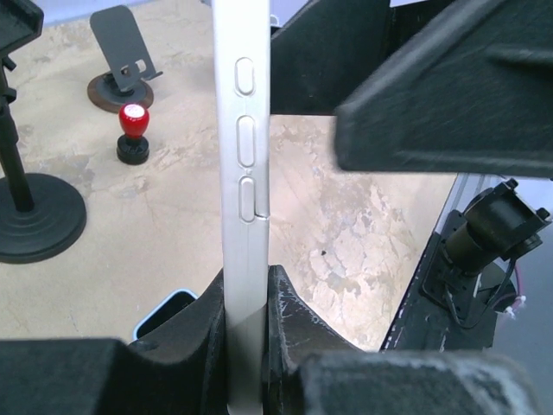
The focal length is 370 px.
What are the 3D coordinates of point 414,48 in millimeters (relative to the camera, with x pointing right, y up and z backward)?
(26, 29, -69)

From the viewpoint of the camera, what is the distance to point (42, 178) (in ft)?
1.378

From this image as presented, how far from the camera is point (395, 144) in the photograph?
0.070 metres

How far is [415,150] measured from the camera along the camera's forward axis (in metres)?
0.071

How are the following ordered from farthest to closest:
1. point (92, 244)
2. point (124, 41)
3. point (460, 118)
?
point (124, 41) → point (92, 244) → point (460, 118)

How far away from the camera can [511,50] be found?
0.071 m

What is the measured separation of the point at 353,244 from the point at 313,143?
202mm

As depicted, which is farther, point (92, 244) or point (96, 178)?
point (96, 178)

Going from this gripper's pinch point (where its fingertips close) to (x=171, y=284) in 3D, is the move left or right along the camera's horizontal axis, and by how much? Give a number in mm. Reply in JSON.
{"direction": "left", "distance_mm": 107}

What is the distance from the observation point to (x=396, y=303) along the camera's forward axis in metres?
0.481

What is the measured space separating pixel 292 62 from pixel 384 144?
3.94 inches

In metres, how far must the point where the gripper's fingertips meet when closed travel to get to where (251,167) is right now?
0.074

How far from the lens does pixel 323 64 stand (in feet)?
0.527

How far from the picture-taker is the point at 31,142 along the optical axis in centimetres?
46.3

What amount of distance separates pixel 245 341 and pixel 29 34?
0.903 ft

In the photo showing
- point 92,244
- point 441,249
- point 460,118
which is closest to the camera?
point 460,118

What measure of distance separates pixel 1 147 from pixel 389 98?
0.353 m

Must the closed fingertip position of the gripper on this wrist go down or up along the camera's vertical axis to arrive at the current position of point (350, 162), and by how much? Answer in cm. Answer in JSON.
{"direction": "up", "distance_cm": 3.5}

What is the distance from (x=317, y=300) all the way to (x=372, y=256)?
0.119 meters

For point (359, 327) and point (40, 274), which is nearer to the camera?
point (40, 274)

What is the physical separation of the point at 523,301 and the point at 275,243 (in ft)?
1.235

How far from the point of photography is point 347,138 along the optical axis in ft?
0.224

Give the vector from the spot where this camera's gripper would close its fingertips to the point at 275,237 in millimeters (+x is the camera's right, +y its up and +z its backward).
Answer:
(6, -13, -340)

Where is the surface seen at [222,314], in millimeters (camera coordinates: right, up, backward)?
(-14, -28, -99)

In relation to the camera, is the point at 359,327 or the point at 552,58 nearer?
the point at 552,58

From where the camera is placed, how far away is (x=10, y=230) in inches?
14.55

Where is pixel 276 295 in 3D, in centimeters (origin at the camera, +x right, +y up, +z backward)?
(0.0, -2.6, -10.9)
